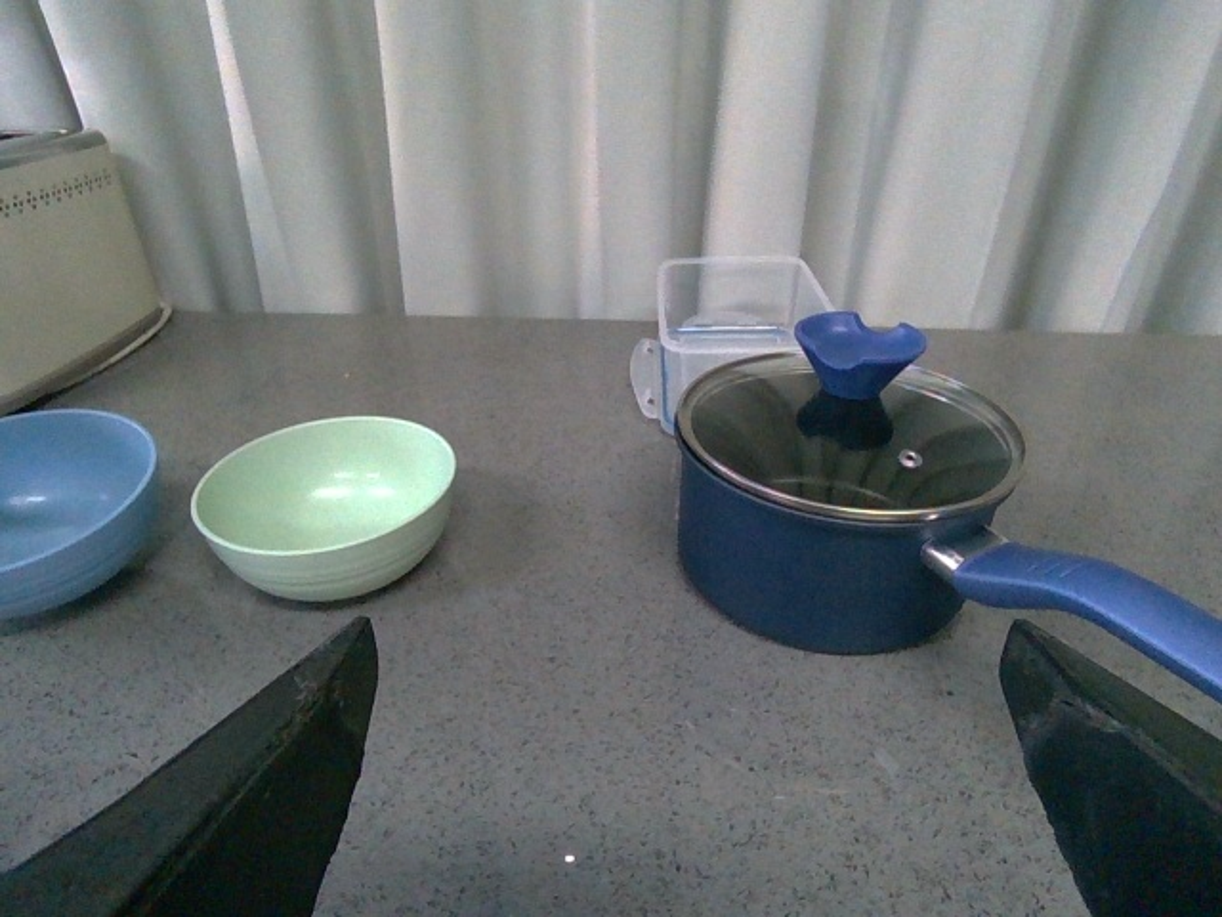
The green bowl near <319, 511> width (cm)?
12.3cm

Hey, how wide's the blue knob (cm)?
4.9cm

Compute the norm of the vector from the blue knob near <854, 358> to the blue bowl near <79, 469>. [cm]
44.5cm

whats closer to the camera the blue knob or the green bowl near <319, 511>
the blue knob

